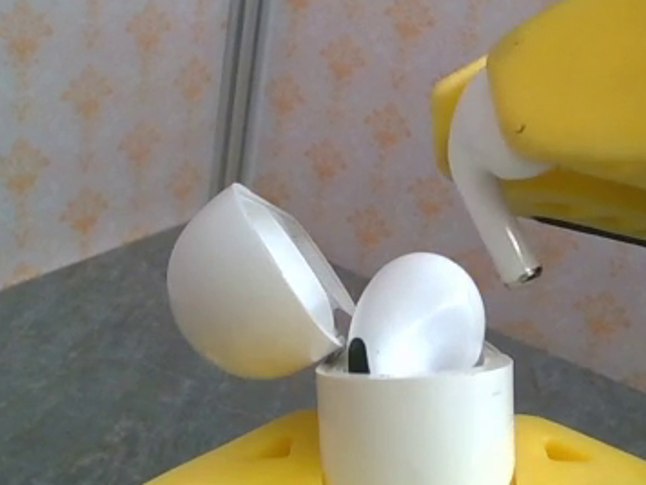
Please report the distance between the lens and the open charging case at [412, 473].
Approx. 0.067 m
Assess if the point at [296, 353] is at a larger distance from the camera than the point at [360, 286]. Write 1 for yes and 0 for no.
0
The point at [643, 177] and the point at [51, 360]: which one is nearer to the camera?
The point at [643, 177]
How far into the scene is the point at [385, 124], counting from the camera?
Approx. 0.794 m
